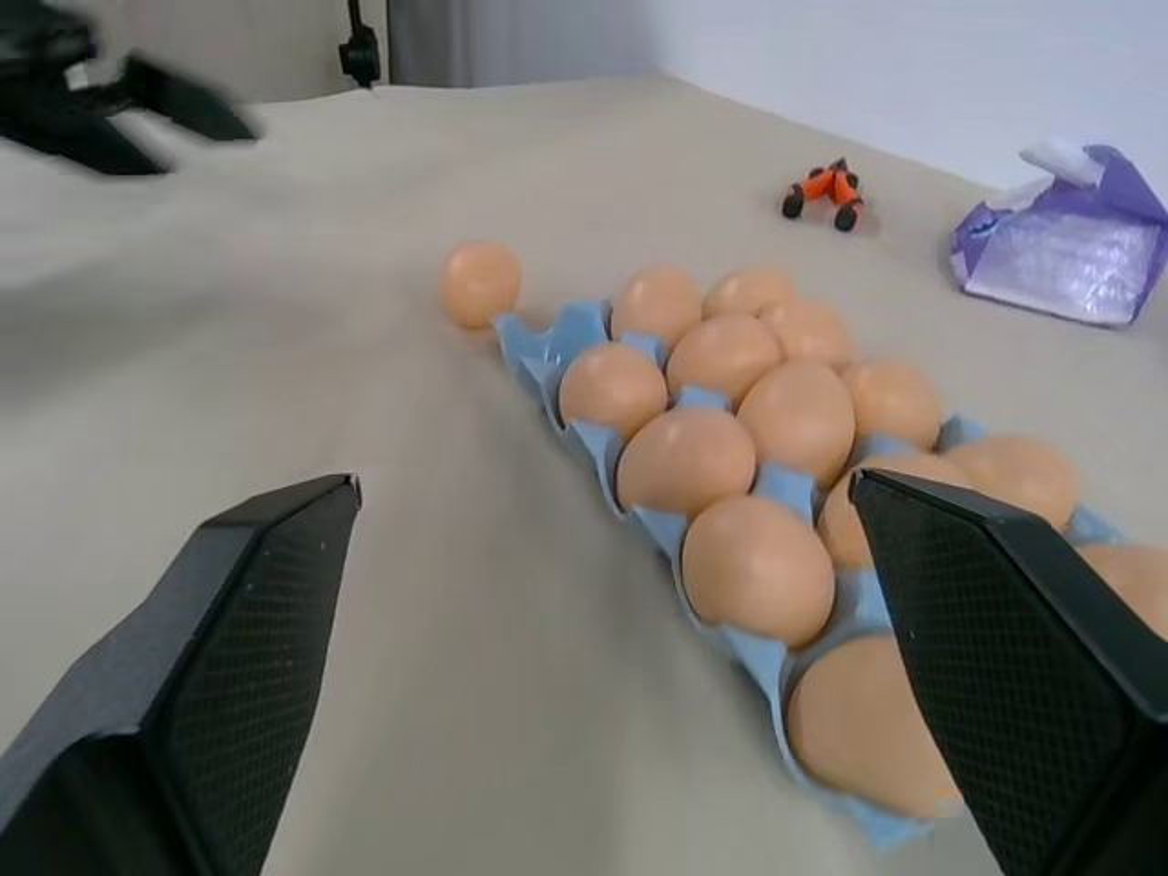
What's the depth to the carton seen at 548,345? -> 31.8cm
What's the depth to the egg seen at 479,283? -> 34.1cm
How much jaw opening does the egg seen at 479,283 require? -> 4.1cm
